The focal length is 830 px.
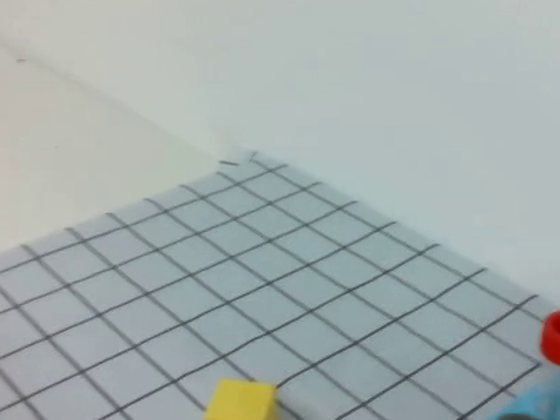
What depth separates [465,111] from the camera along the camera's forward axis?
65.3 centimetres

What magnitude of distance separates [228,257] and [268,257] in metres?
0.033

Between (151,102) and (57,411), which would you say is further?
(151,102)

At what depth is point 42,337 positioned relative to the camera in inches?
23.64

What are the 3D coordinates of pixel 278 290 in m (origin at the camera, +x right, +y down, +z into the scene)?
(-0.001, 0.064, 0.653)

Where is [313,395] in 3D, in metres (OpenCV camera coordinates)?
(0.022, 0.123, 0.545)

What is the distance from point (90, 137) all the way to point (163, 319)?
44.6 cm

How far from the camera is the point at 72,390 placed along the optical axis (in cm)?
55.0

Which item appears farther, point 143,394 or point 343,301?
point 343,301

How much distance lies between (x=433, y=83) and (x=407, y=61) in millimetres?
31

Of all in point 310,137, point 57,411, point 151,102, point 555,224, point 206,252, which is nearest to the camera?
point 57,411

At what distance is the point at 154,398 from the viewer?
1.778 ft

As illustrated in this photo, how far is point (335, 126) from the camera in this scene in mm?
779

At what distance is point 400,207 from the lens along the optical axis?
29.39 inches

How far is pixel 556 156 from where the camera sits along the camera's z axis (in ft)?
1.971

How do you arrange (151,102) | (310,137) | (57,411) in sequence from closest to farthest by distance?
(57,411) → (310,137) → (151,102)

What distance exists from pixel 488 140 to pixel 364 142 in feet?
0.461

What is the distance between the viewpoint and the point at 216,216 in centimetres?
75.6

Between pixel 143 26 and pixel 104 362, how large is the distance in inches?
20.56

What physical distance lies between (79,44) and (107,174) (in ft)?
0.931

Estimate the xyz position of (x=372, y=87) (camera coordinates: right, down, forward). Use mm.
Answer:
(80, -106, 725)

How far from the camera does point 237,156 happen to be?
3.008ft
